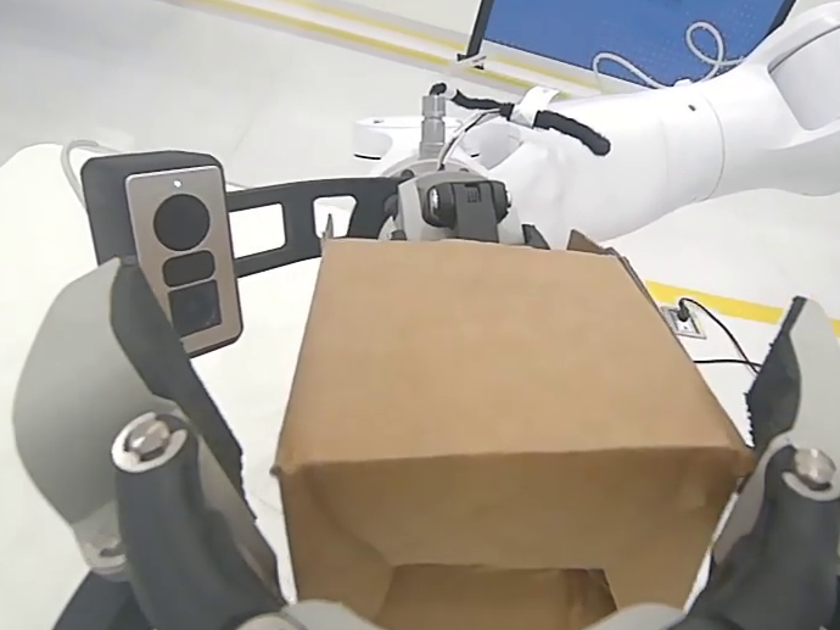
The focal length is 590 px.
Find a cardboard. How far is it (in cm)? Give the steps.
Pixel: (508, 457)
Opposite edges: (279, 442), (748, 449)
Apparent size = sqrt((748 - 279)^2 + (449 - 442)^2) = 469 px
True size: about 7.4 cm
Distance = focal length * true size / apparent size = 590 * 7.4 / 469 = 9.3 cm
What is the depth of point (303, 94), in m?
2.163
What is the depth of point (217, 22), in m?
2.438
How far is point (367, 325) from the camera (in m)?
0.109
